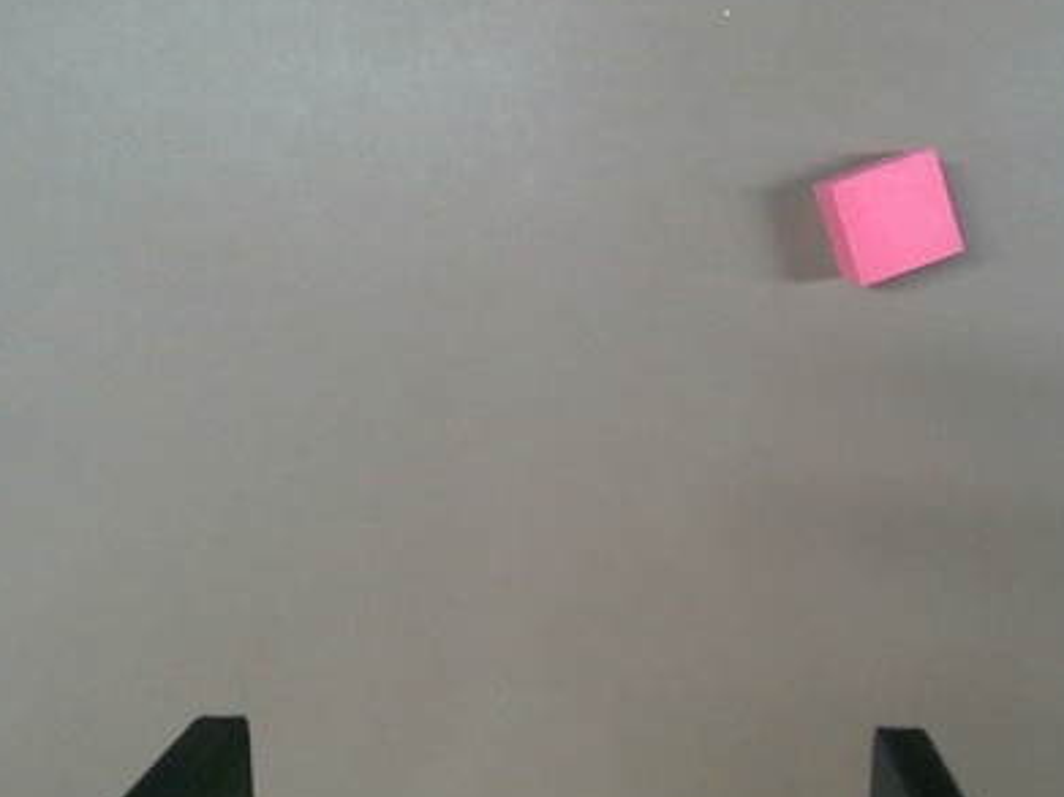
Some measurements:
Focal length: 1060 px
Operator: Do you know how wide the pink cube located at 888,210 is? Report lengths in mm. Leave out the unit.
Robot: 65
